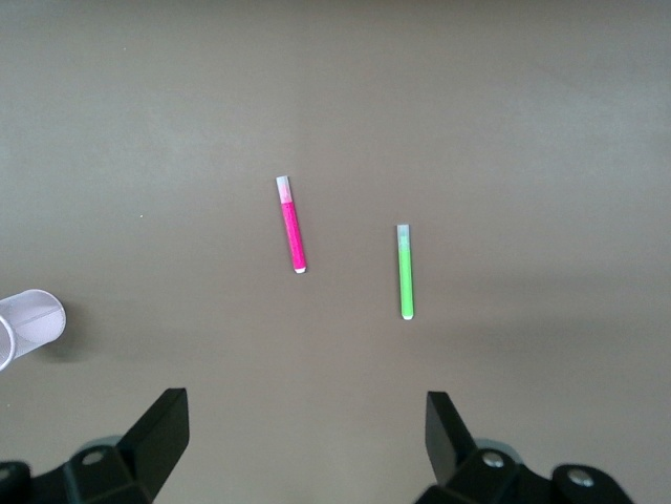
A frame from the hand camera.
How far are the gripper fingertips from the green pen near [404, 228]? The gap is 0.414 m.
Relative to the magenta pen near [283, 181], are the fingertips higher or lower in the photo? In the photo, the fingertips appear lower than the magenta pen near [283, 181].
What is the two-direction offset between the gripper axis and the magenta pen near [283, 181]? Go 0.059 m to the left and 0.112 m up.
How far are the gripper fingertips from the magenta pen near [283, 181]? The gap is 0.422 m.
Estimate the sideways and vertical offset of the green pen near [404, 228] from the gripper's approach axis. The sideways and vertical offset from the gripper's axis to the green pen near [404, 228] is 0.105 m to the right and 0.048 m up.
